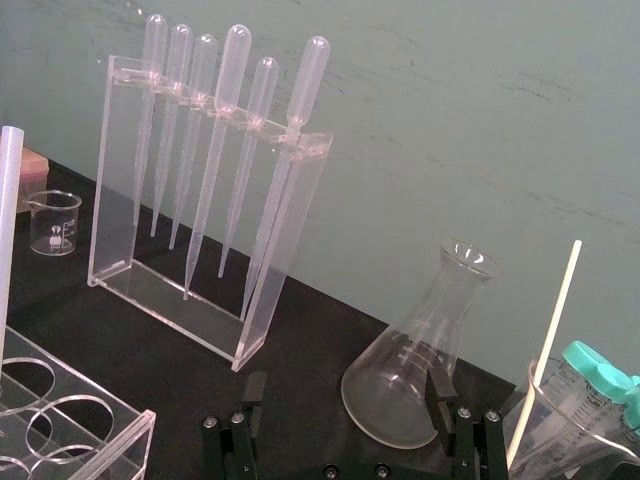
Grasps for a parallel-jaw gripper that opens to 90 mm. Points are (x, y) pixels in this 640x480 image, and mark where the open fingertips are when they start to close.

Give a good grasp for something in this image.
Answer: [[8, 227], [92, 229]]

